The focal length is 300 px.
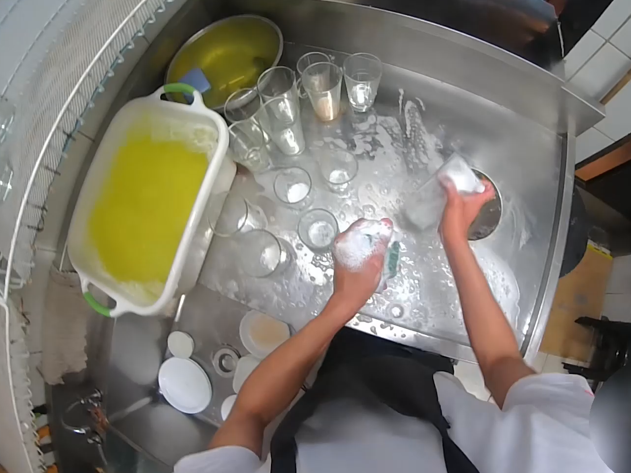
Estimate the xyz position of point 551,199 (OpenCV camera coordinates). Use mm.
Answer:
(620, -96, 611)

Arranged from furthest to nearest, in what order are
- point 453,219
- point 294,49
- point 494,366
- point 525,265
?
point 294,49 → point 525,265 → point 453,219 → point 494,366

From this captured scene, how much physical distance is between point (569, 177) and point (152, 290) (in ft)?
3.425

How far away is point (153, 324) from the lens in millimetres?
1001

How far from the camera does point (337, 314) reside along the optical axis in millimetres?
366

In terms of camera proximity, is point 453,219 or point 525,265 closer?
point 453,219

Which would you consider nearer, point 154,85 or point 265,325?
point 154,85

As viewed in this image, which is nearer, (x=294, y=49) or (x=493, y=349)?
(x=493, y=349)

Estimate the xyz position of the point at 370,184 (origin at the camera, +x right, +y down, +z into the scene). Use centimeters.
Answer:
(12.6, -12.0, 67.6)

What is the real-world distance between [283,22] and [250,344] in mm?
1111

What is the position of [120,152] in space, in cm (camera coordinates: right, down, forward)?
(-45.3, -18.6, 56.5)

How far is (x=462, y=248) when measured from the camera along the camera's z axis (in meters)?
0.455

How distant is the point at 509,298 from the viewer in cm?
60.4

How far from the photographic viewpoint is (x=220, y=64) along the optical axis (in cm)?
73.3

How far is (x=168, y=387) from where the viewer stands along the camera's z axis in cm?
100.5

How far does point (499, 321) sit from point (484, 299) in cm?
4.6

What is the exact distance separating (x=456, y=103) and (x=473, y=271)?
49.6cm

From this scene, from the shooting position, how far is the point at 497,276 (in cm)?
61.5

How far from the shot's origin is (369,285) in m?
0.354

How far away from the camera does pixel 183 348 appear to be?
1012 mm

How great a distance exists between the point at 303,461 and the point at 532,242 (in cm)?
71.2

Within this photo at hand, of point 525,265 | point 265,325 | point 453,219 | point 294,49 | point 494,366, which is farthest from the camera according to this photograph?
point 265,325

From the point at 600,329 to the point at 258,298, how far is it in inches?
84.84
